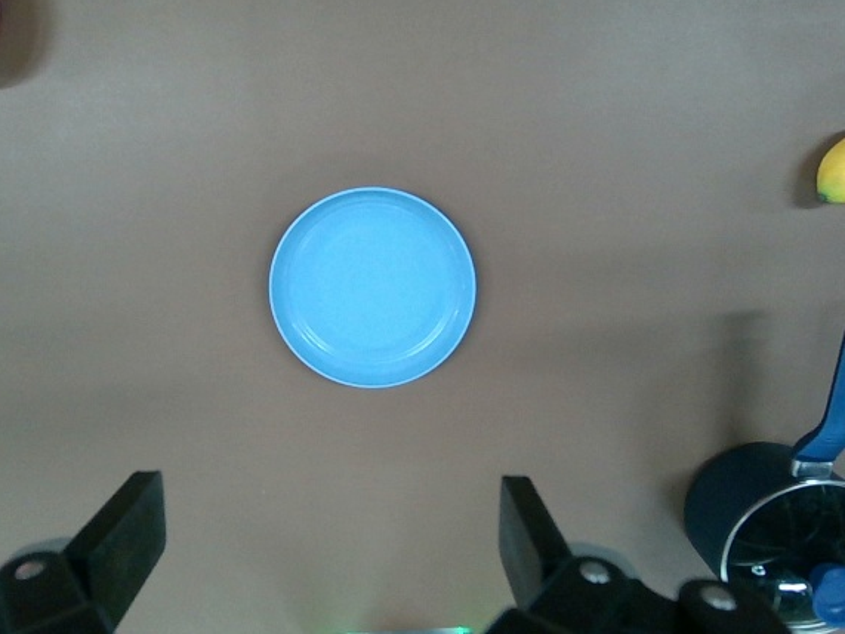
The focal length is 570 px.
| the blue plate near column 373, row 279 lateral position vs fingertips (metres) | right 0.013 |
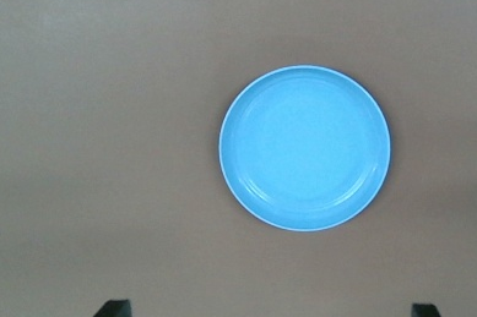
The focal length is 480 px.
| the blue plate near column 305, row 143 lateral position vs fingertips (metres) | right 0.013 |
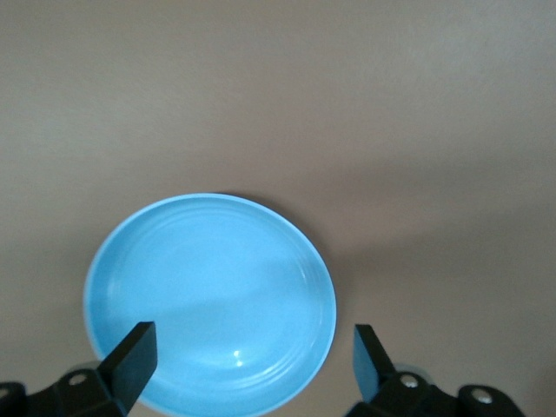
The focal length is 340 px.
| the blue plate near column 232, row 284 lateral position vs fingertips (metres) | left 0.028 |
